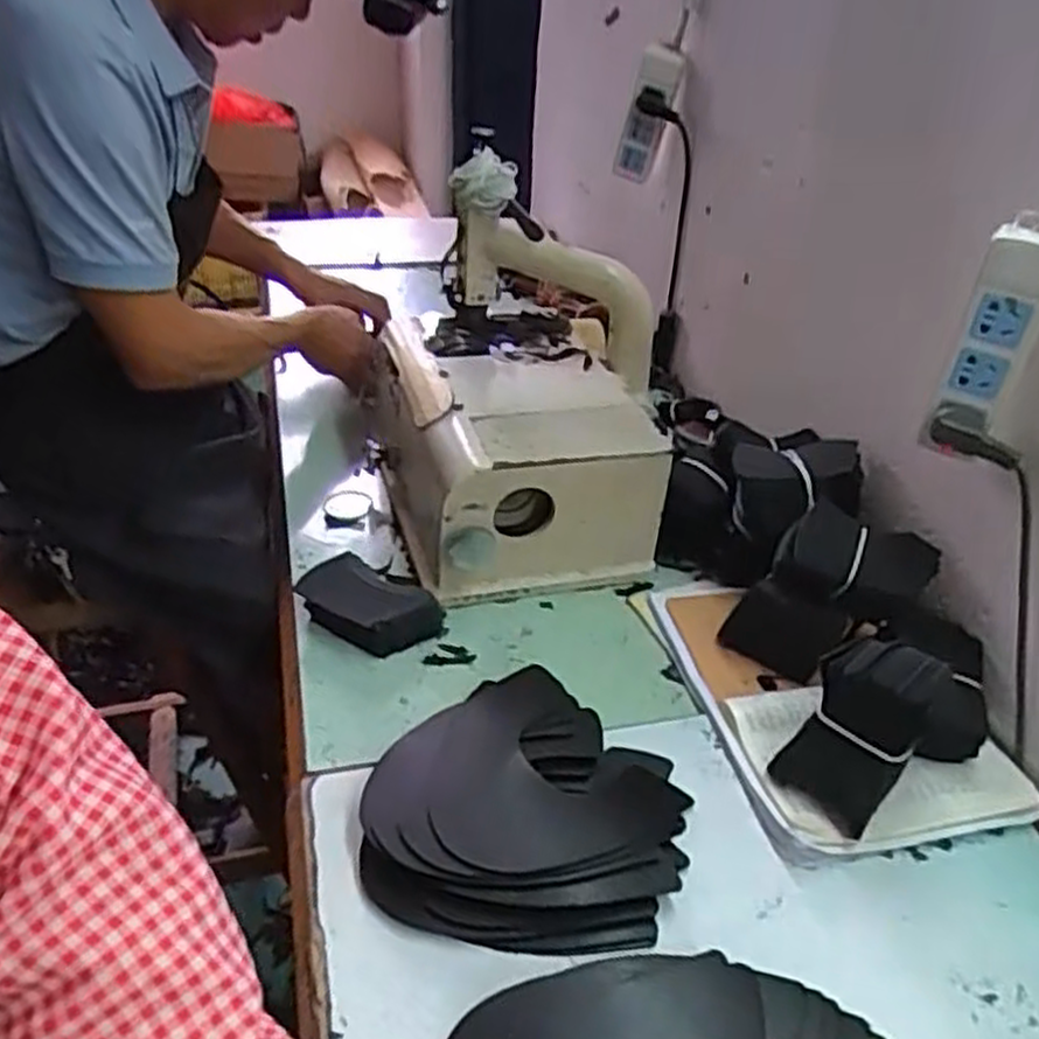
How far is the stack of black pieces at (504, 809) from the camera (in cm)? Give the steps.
Opposite edges: (358, 807), (692, 805)
Actual size ≈ 25.0 cm
Size in the image = √((692 − 358)² + (807 − 805)²) = 334 px
Focal length ≈ 900 px
Distance = focal length × actual size / size in the image = 900 × 25.0 / 334 = 67.4 cm
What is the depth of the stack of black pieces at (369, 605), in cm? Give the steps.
Opposite edges: (306, 572), (436, 637)
Actual size ≈ 13.3 cm
Size in the image = √((436 − 306)² + (637 − 572)²) = 145 px
Distance = focal length × actual size / size in the image = 900 × 13.3 / 145 = 82.6 cm
